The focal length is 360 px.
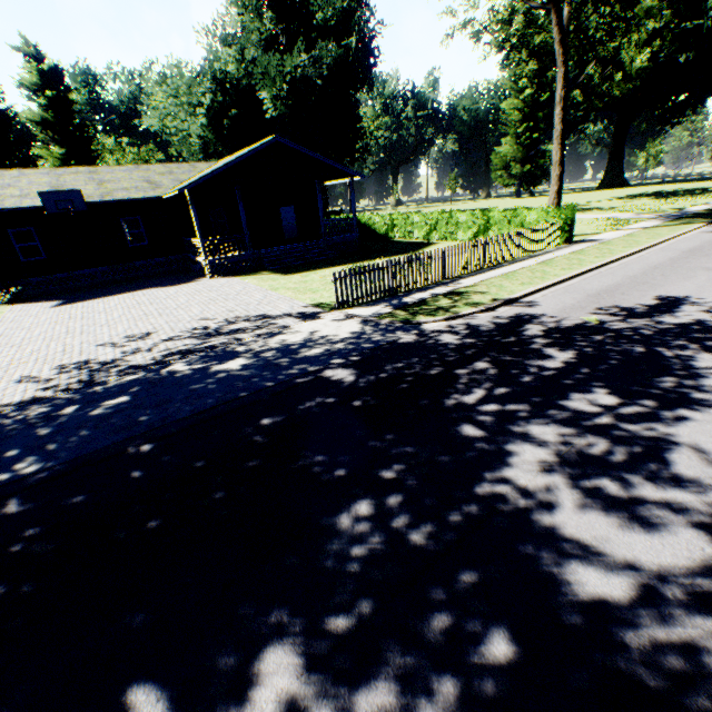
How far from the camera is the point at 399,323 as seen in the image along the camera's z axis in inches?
388

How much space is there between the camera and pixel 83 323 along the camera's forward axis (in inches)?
532

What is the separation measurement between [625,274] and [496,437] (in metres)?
11.2

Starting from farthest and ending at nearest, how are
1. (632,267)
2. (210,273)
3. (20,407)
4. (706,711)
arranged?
(210,273)
(632,267)
(20,407)
(706,711)

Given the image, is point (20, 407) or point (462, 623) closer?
point (462, 623)

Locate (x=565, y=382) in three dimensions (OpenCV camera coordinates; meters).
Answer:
(3.74, 0.47, 6.34)

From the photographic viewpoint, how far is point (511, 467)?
4586mm

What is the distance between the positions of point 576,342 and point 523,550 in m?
5.77

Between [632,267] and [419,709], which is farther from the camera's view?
[632,267]

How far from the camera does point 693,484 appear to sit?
4.09 metres

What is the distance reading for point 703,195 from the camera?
36.7 meters

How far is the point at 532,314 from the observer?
9.73m

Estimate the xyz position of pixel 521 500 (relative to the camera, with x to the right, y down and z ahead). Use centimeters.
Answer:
(191, 166, 411)

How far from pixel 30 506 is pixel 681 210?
37.9 meters

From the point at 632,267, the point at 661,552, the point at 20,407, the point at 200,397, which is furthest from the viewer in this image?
the point at 632,267

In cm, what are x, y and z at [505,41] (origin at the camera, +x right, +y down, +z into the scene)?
(1660, -3487, 3950)

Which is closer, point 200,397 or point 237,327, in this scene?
point 200,397

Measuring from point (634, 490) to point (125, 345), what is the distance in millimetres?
12173

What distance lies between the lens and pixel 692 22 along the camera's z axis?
135 feet

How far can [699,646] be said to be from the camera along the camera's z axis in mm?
2721

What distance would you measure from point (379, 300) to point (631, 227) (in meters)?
19.2

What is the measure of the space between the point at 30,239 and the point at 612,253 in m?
36.5

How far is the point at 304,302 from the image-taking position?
13.2 metres
